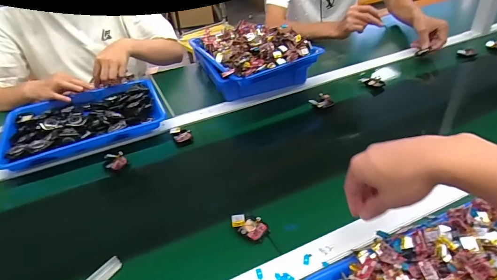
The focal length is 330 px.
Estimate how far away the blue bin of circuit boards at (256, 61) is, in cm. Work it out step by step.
Endpoints: (208, 76), (323, 48)
True span ≈ 30.5 cm
Span in the image = √((323 - 208)² + (76 - 48)²) = 118 px
Depth = focal length × true span / span in the image = 330 × 30.5 / 118 = 85.3 cm
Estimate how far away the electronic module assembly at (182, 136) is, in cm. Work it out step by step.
Endpoints: (169, 134), (192, 134)
True span ≈ 4.8 cm
Span in the image = 192 - 169 = 23 px
Depth = focal length × true span / span in the image = 330 × 4.8 / 23 = 68.9 cm
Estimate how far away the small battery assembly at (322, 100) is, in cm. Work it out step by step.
Endpoints: (307, 101), (333, 101)
True span ≈ 5.9 cm
Span in the image = 333 - 307 = 26 px
Depth = focal length × true span / span in the image = 330 × 5.9 / 26 = 74.9 cm
